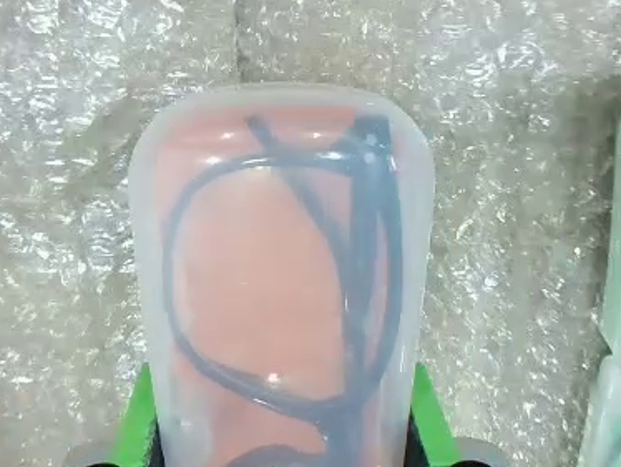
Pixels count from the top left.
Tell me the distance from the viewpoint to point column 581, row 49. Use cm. 13.2 cm.
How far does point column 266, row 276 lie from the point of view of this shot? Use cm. 11.9 cm.
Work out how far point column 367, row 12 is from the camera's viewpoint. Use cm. 13.3 cm.
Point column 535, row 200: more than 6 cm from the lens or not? Yes.
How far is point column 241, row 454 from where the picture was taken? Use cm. 12.5 cm.
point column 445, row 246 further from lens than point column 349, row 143 Yes.
